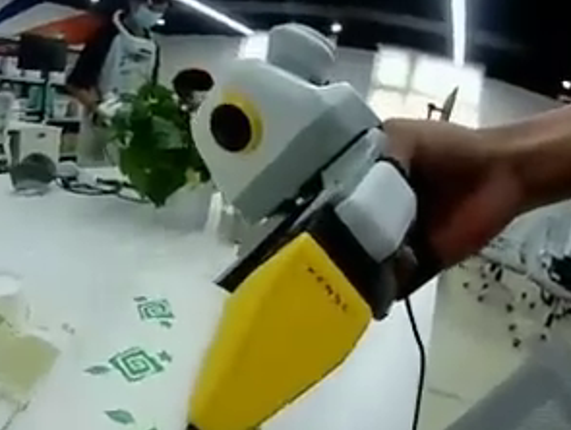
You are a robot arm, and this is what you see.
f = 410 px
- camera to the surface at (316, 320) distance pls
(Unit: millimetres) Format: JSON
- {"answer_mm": 87}
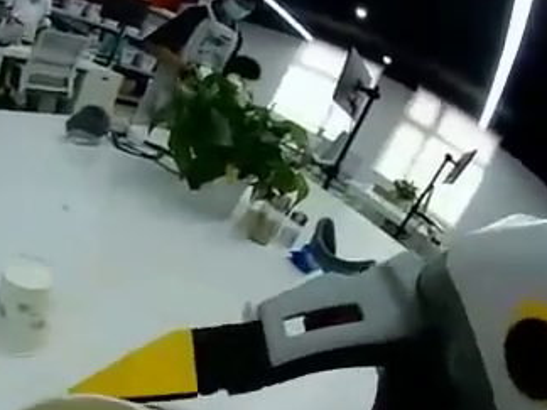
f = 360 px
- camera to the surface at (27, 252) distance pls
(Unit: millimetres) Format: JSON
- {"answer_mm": 403}
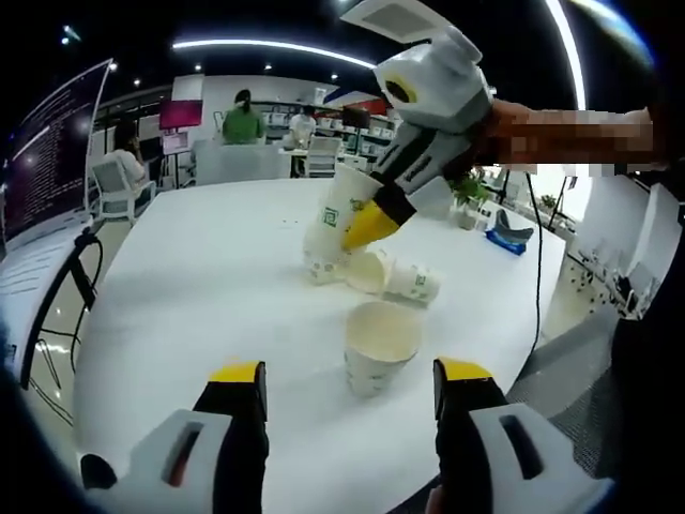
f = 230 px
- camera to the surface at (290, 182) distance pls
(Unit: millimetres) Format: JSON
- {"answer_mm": 1059}
